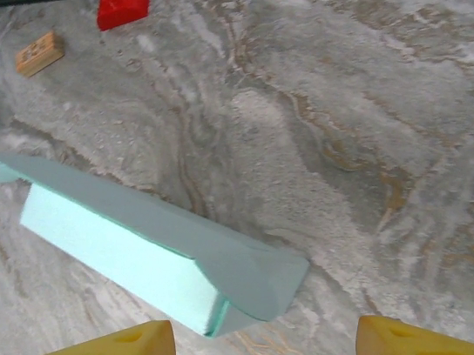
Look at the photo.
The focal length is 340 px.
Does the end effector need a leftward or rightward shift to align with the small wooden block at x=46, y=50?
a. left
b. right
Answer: a
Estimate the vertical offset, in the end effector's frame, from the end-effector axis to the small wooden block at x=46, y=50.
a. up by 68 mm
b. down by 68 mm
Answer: a
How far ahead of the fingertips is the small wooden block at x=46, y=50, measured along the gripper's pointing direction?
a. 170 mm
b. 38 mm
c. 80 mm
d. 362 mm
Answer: d
